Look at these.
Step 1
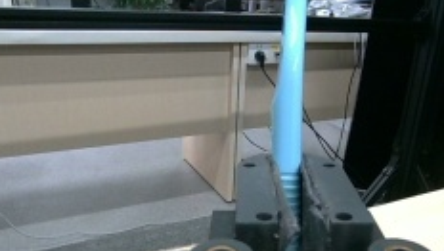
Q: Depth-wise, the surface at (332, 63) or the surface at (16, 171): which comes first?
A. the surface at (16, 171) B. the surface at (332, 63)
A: B.
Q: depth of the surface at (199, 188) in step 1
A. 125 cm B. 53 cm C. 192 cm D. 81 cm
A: C.
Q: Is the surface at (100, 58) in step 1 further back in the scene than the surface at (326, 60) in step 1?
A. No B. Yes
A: A.
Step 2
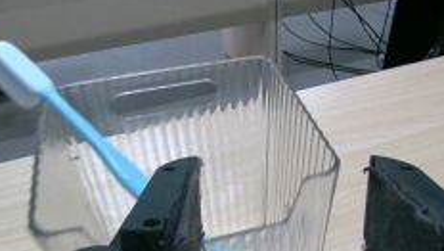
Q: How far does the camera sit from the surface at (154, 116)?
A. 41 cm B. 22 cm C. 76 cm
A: B.
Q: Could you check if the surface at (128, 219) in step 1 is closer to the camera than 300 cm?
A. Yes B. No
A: A.
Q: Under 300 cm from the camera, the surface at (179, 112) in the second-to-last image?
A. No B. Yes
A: B.
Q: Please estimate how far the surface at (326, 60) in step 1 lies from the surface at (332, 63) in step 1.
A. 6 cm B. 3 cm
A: B.
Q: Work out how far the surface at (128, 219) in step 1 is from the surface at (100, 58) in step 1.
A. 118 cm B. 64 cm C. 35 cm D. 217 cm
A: B.
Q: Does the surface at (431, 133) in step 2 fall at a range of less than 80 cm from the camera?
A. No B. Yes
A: B.
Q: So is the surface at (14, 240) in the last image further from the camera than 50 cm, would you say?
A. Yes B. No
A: B.
